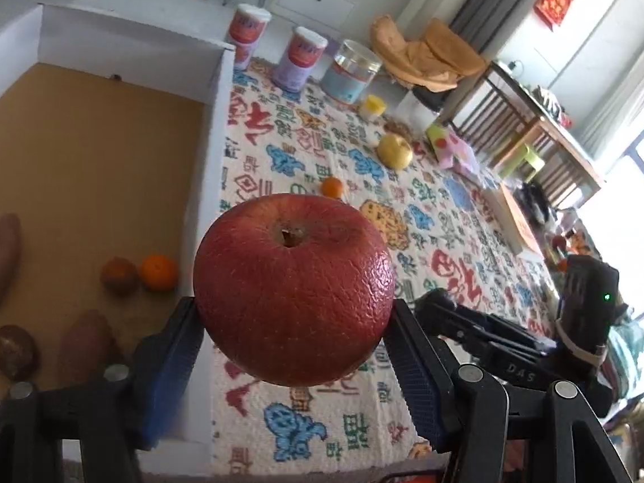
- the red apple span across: 0.06 meters.
